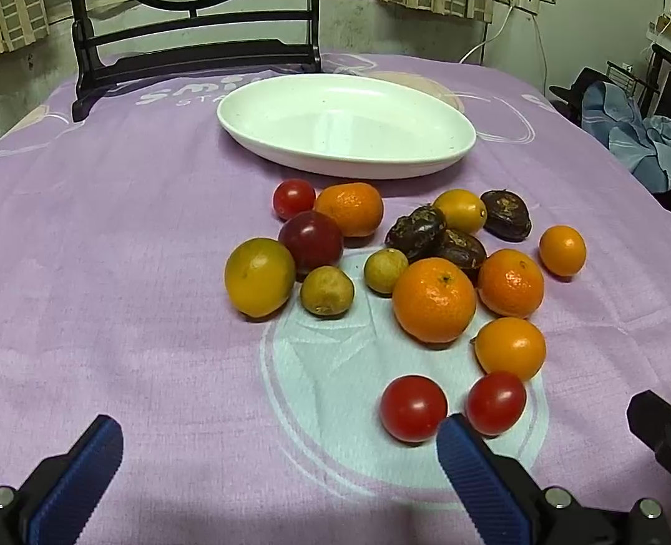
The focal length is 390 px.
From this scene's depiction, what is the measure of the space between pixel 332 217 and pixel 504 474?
7.31 inches

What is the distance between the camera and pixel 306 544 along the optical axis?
12.4 centimetres

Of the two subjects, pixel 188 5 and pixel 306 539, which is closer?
pixel 306 539

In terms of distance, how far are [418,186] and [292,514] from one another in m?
0.270

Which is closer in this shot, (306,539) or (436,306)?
(306,539)

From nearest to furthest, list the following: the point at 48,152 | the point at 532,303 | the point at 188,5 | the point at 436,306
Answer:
the point at 436,306
the point at 532,303
the point at 48,152
the point at 188,5

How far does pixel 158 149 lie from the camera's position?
0.335 metres

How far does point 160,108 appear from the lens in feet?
1.323

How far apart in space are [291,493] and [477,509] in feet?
0.284

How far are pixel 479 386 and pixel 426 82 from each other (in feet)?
1.624

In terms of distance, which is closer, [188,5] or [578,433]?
[578,433]

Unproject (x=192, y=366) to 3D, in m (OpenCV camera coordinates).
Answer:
(-0.071, 0.046, 0.178)

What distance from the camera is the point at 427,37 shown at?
41.61 inches

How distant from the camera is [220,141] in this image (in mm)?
350

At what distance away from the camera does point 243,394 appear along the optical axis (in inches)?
6.71

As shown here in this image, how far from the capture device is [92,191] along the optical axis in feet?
0.912

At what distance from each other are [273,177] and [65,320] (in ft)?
0.639

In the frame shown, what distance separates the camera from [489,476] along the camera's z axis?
0.078 metres

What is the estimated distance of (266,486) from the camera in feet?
0.459

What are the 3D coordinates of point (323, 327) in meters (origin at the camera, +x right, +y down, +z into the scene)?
(-0.007, 0.029, 0.205)

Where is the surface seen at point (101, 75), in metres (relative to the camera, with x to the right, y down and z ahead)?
(-0.341, -0.315, 0.453)

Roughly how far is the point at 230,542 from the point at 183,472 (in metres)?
0.037

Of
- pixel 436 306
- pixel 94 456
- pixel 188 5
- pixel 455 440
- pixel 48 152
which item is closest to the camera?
pixel 94 456
